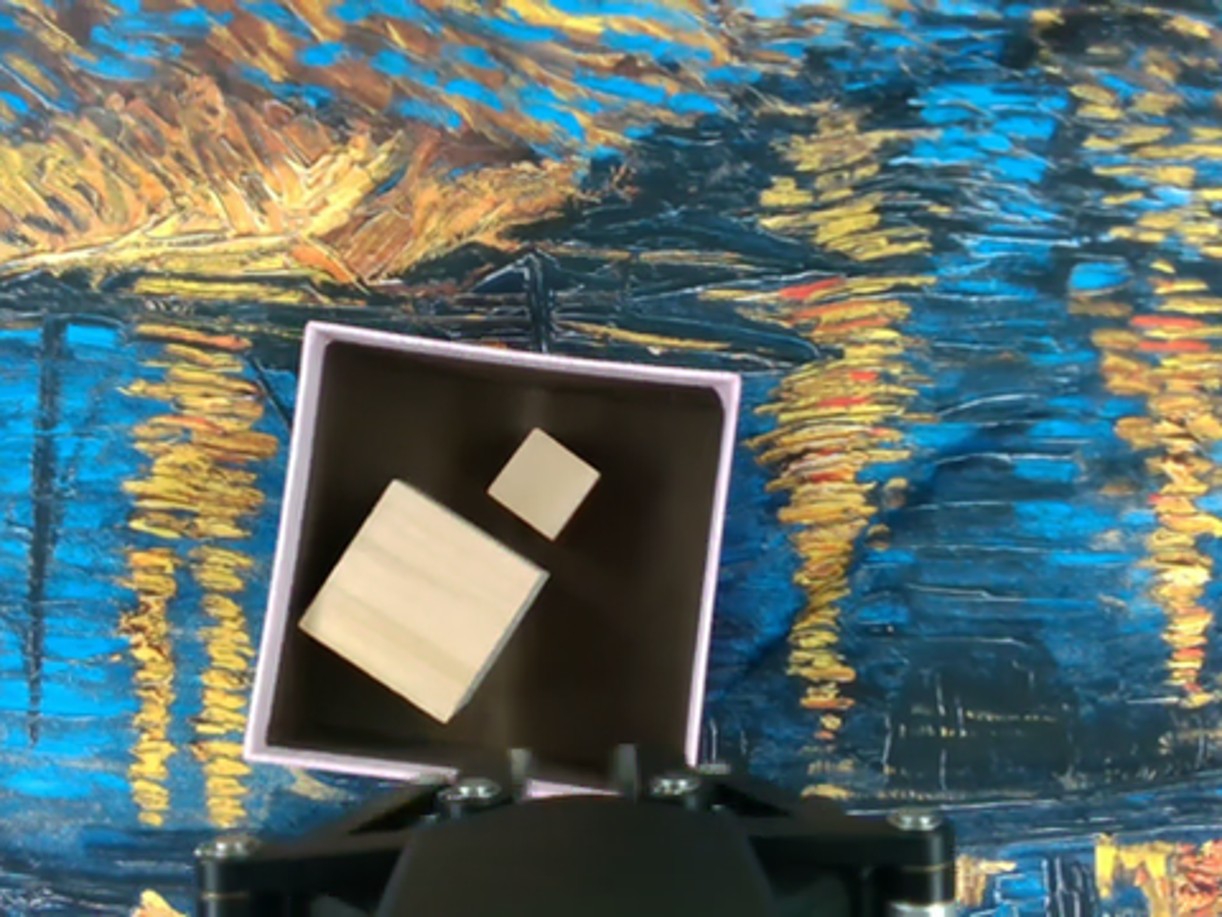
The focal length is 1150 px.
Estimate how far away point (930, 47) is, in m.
0.460
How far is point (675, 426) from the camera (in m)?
0.444
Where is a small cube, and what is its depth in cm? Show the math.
Pixel: (548, 480)
Opposite edges: (510, 458), (577, 509)
Size in pixels = √((577 - 510)² + (509 - 458)²) = 84 px
Real size ≈ 3.1 cm
Depth = focal length × real size / size in pixels = 1150 × 3.1 / 84 = 42.4 cm
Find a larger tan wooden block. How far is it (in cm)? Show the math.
Pixel: (423, 599)
Opposite edges: (348, 552), (497, 649)
Size in pixels = √((497 - 348)² + (649 - 552)²) = 178 px
Real size ≈ 6.1 cm
Depth = focal length × real size / size in pixels = 1150 × 6.1 / 178 = 39.4 cm
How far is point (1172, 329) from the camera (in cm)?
45.1
